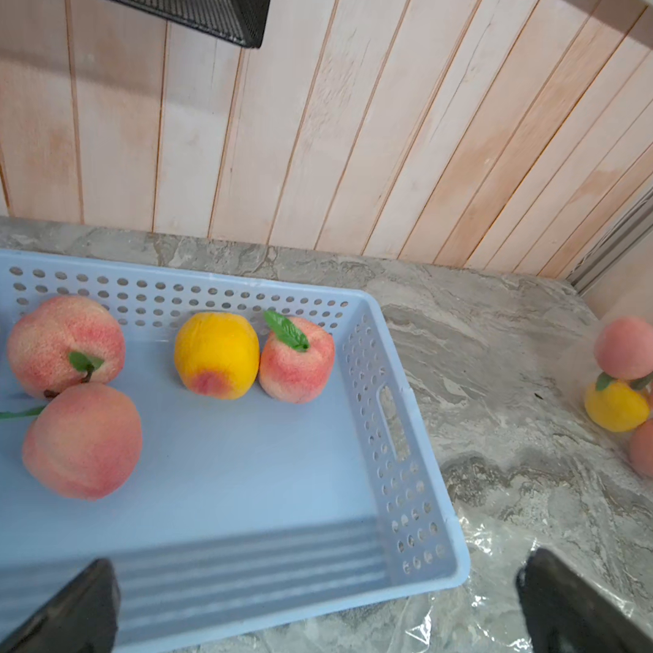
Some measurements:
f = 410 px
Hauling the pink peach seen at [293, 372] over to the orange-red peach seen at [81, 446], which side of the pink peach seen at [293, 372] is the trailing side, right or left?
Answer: Right
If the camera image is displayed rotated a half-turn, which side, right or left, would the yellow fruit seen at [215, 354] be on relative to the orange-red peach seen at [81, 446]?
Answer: Left
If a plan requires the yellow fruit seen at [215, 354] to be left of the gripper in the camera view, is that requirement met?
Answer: Yes
